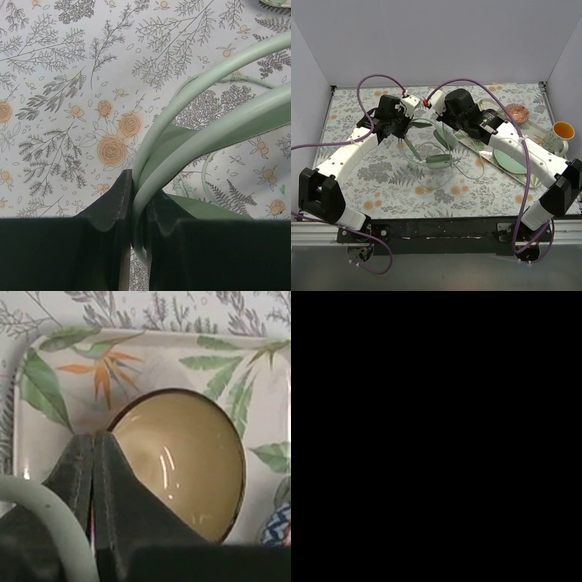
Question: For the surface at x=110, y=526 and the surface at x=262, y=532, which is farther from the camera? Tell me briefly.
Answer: It would be the surface at x=262, y=532.

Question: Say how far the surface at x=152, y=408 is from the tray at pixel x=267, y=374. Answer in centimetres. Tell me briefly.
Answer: Around 17 cm, point to point.

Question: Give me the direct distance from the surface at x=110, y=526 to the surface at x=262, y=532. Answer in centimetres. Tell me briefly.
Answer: Roughly 47 cm.

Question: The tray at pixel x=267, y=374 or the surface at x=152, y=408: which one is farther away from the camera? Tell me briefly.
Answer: The tray at pixel x=267, y=374, it's more distant.

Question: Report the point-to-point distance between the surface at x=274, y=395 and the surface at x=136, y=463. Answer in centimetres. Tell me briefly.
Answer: Somewhere around 17 cm.

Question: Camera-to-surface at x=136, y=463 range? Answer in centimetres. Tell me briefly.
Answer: Around 44 cm.

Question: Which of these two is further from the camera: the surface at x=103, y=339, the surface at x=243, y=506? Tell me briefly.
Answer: I'd go with the surface at x=243, y=506.

